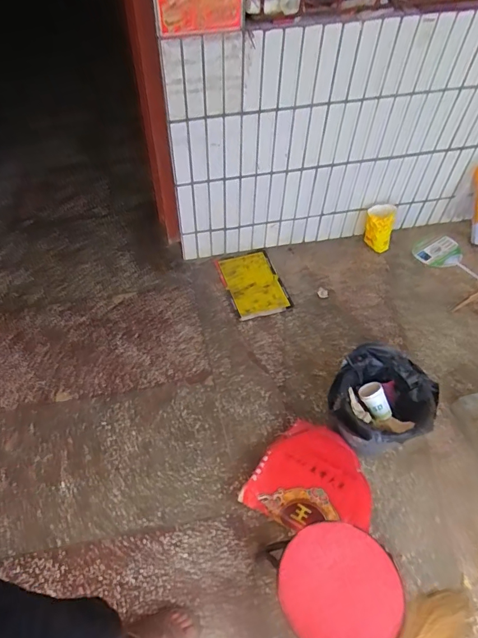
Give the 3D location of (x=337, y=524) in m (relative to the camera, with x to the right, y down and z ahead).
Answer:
(0.245, 0.517, 1.028)

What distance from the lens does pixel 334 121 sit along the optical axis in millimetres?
1607

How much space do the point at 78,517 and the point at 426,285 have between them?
5.554 feet

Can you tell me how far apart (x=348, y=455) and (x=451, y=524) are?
392mm

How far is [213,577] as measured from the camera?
3.858ft

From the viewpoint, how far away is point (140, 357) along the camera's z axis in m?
1.63

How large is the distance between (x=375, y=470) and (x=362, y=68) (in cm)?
134.8

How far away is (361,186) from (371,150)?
175 millimetres

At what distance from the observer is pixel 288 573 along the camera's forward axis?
3.171 feet

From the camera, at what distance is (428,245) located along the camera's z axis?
2057mm

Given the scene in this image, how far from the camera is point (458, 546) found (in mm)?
1273

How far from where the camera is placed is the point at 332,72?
144.3 cm

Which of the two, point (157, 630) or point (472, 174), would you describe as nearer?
point (157, 630)

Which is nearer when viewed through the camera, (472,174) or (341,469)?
(341,469)

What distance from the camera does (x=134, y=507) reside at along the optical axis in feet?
4.22

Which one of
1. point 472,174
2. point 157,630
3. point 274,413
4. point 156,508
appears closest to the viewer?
point 157,630

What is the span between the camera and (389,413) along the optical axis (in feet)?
4.23

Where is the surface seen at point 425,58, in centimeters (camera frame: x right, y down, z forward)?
(62.6, -87.5, 147.9)

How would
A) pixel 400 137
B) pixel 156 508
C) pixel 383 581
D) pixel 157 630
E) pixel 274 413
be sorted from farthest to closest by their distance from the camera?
pixel 400 137 → pixel 274 413 → pixel 156 508 → pixel 157 630 → pixel 383 581

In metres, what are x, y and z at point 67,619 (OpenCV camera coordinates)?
(-0.287, 0.502, 0.649)

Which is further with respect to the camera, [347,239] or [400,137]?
[347,239]

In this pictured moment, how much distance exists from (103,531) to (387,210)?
1688 mm

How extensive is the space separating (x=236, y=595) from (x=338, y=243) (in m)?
1.56
